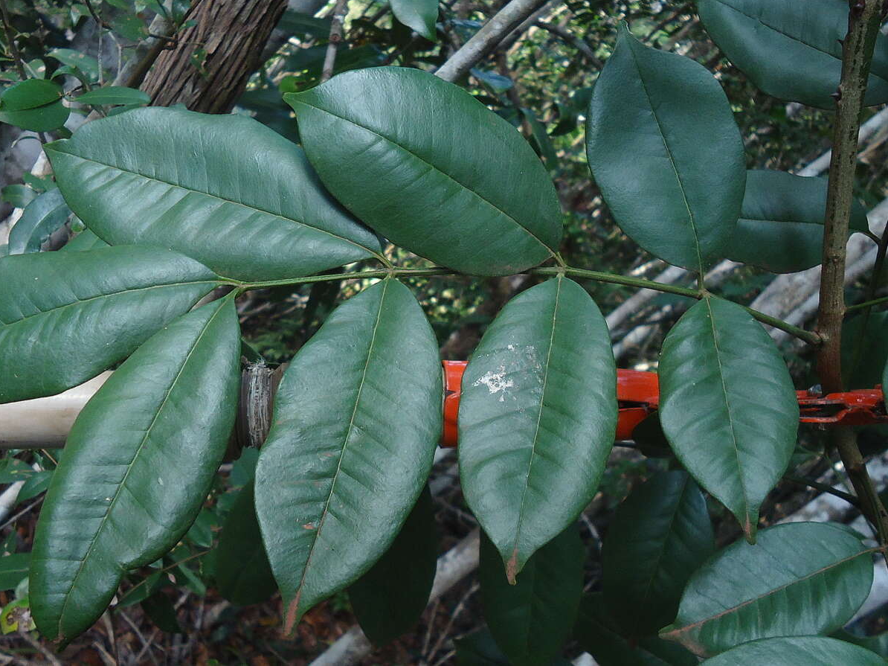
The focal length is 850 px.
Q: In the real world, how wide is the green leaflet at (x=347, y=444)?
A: around 4.8 centimetres
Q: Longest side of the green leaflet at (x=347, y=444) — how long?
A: around 10.8 centimetres
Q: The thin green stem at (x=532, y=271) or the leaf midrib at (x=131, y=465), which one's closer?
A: the leaf midrib
